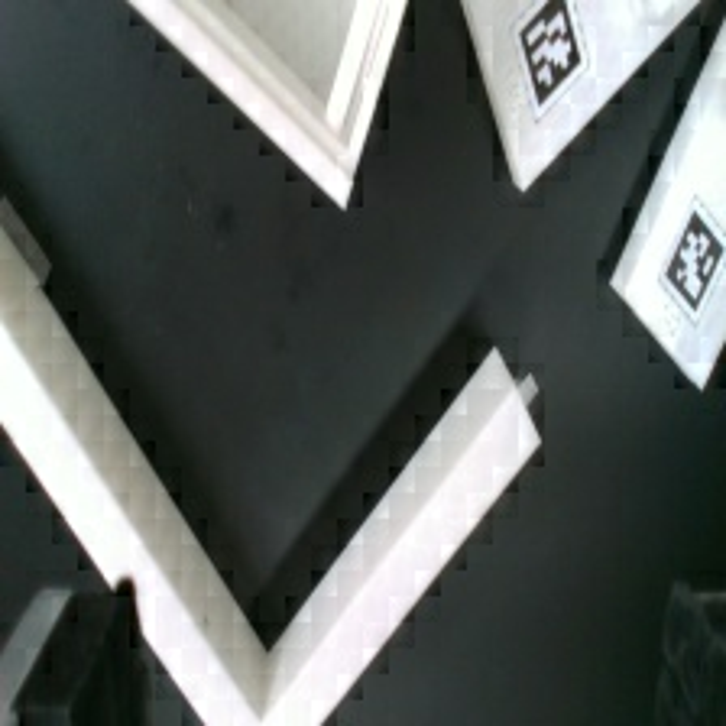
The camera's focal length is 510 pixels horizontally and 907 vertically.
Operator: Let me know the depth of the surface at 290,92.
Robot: 17.0 cm
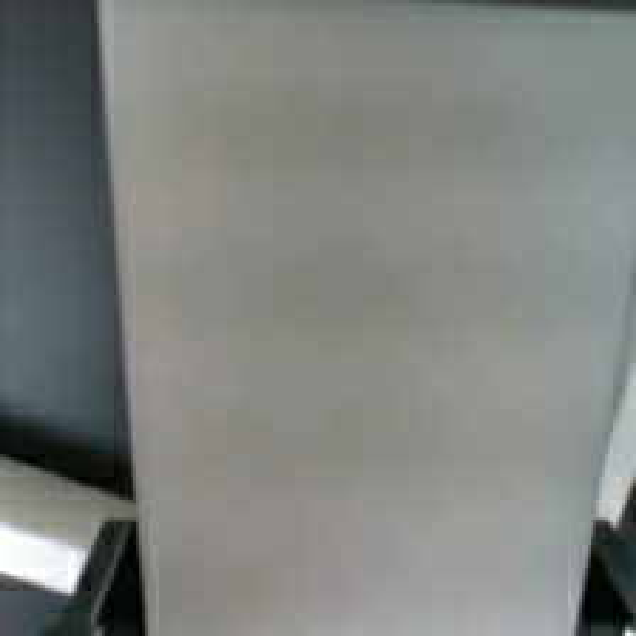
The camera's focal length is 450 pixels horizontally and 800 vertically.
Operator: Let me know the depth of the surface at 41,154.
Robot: 22.4 cm
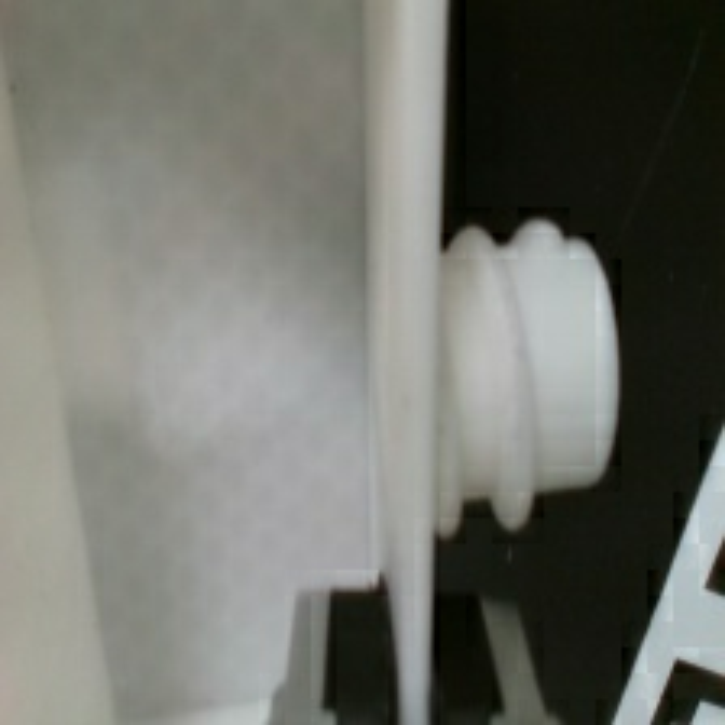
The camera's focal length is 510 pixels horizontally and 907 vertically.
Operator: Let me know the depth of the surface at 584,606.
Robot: 12.7 cm
